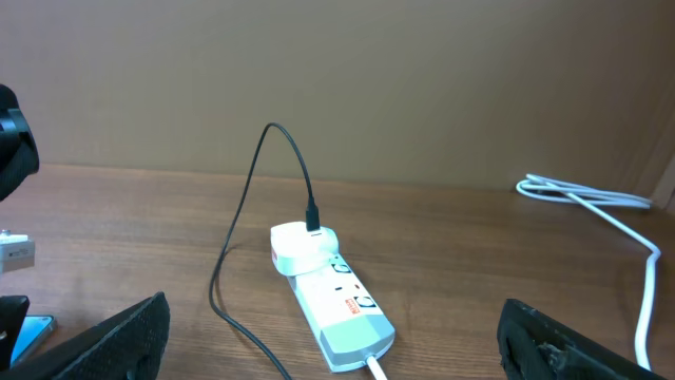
<question>What's the approach distance from the fingertips to the phone, in metres?</question>
<answer>Still 0.149 m.</answer>
<question>How much lateral travel brings the tool tip in line with the phone, in metres?</question>
<answer>Just about 0.263 m left.</answer>
